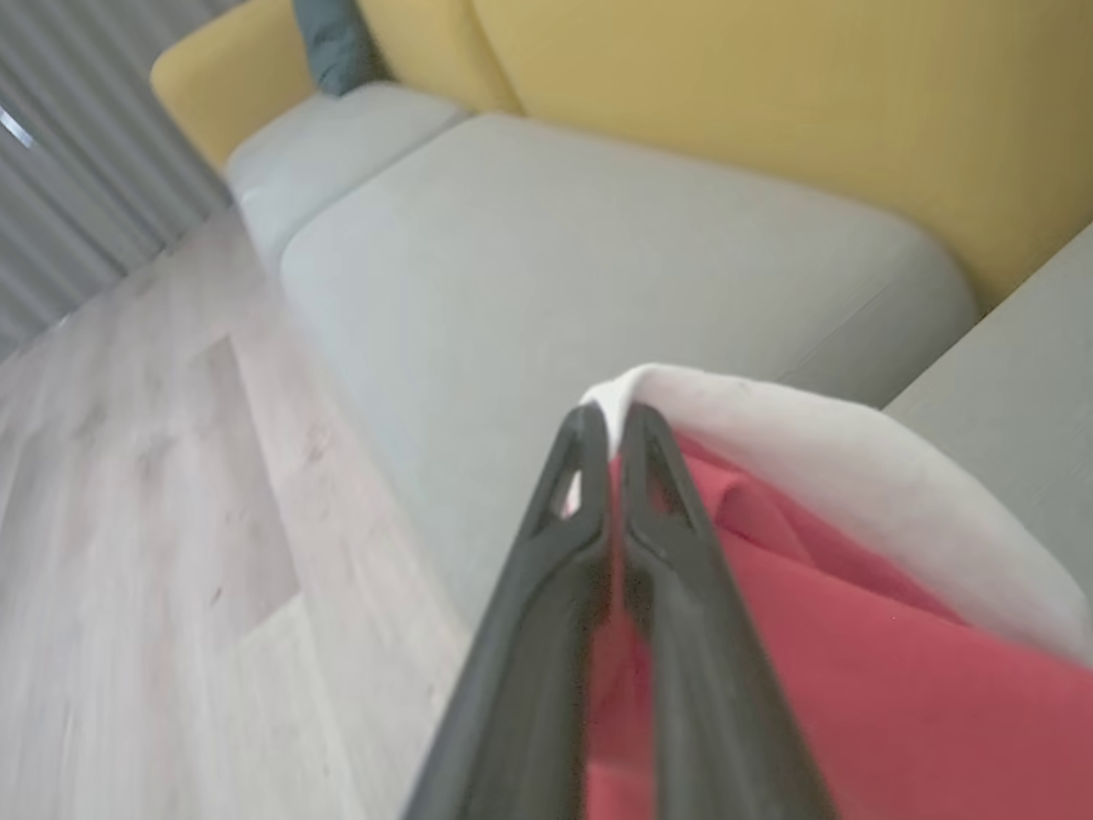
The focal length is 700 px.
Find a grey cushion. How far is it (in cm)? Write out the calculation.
Pixel: (550, 257)
Opposite edges: (360, 429), (809, 190)
Apparent span = √((809 - 360)² + (429 - 190)²) = 509 px
Physical span ≈ 57.3 cm
Distance = focal length · physical span / apparent span = 700 · 57.3 / 509 = 78.8 cm
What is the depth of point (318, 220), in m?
1.332
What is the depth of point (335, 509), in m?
1.269
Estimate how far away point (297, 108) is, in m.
2.218
